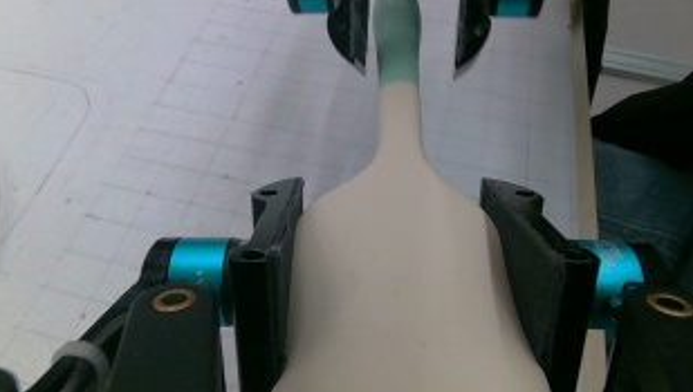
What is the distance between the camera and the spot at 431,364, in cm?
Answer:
roughly 6.4 cm
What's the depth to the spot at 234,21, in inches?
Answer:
roughly 12.8 in
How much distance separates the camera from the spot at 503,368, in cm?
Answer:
roughly 6.4 cm
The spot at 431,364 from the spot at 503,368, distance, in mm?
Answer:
roughly 10 mm
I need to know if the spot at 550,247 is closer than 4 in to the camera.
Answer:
yes
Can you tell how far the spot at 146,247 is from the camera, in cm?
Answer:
roughly 23.2 cm
